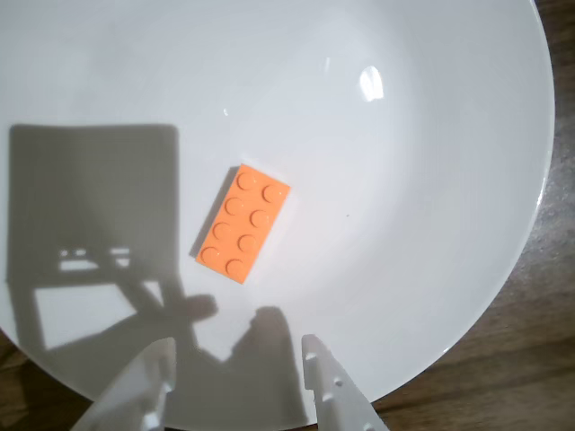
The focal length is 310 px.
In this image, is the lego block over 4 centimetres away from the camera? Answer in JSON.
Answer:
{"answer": true}
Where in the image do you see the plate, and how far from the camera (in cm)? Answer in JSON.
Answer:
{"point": [431, 180], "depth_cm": 10.8}
